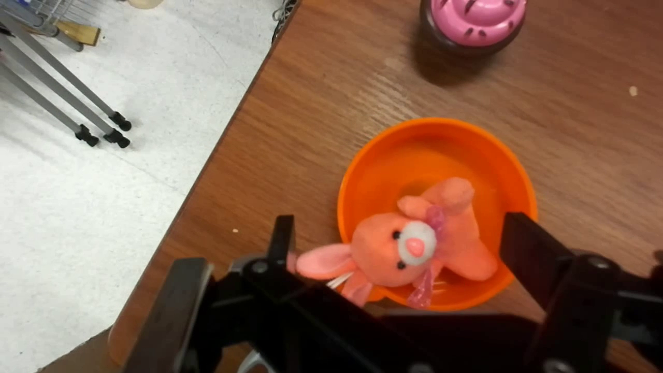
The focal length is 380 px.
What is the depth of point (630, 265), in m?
0.196
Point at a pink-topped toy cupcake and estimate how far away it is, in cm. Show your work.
Location: (475, 26)
Edges: (428, 27), (520, 27)
Apparent size = 520 − 428 = 92 px
True size ≈ 4.3 cm
Depth = focal length × true size ÷ apparent size = 380 × 4.3 ÷ 92 = 17.8 cm
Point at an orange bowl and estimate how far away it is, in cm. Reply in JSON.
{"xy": [431, 149], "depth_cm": 19.8}
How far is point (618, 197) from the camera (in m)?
0.200
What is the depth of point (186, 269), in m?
0.109
